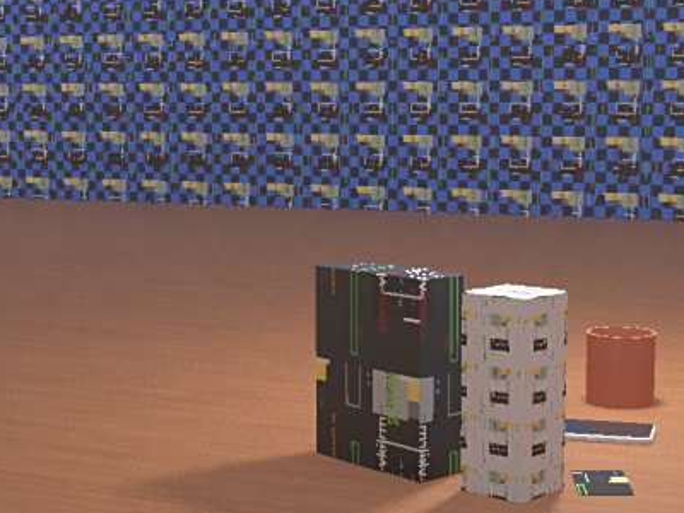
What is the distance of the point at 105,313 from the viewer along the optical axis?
236.5 centimetres

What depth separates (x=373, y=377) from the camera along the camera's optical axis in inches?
49.12

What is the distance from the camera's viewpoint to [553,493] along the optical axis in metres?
1.163

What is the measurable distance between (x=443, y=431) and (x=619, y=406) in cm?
38.1

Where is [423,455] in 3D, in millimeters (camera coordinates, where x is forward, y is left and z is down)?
(1205, -80, 197)

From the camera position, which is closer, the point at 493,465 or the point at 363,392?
the point at 493,465

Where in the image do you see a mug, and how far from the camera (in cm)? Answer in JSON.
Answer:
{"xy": [619, 368], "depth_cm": 150.6}

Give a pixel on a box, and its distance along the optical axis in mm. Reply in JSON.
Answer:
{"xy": [513, 392], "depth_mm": 1127}

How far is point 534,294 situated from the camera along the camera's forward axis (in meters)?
1.134

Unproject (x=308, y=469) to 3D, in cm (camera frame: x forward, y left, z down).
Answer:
(126.7, 3.4, 22.0)

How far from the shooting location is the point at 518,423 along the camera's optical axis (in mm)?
1125

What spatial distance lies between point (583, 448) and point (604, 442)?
0.036 m

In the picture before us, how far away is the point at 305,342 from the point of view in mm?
2024

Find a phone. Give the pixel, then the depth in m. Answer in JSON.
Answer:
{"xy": [609, 431], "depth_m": 1.365}

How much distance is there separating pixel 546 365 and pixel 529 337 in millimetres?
41

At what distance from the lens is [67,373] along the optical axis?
1.792 metres

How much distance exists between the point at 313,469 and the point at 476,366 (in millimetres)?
223

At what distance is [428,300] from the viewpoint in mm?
1193
